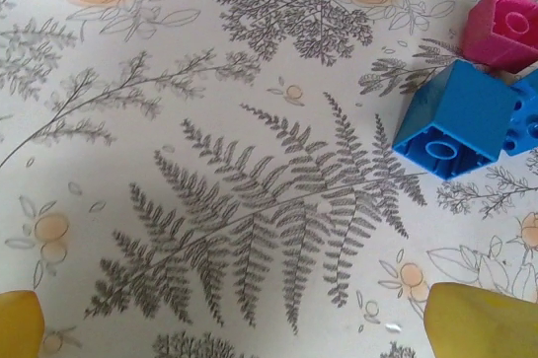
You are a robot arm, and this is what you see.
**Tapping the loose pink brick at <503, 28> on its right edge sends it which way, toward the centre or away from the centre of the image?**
toward the centre

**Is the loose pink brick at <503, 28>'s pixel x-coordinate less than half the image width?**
no

